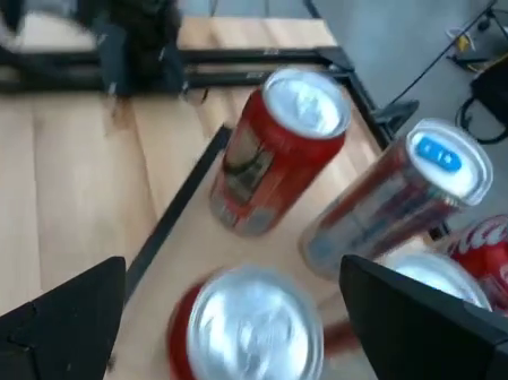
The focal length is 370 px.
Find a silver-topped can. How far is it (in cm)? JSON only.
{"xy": [254, 333], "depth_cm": 14.0}
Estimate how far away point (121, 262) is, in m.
0.103
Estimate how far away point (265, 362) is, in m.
0.135
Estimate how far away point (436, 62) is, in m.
2.283
